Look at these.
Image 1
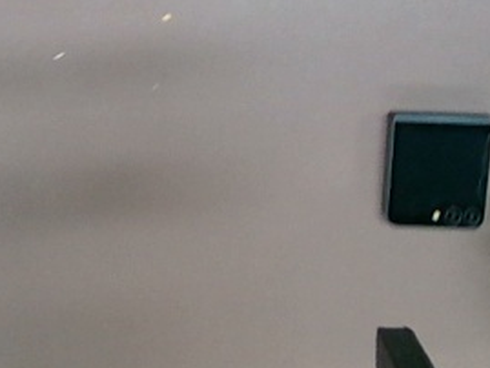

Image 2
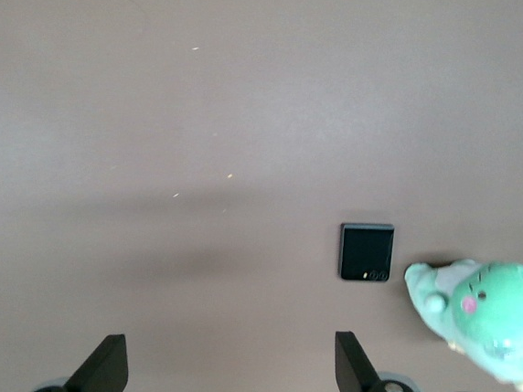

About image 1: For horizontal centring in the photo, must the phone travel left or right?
Left
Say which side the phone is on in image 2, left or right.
Right
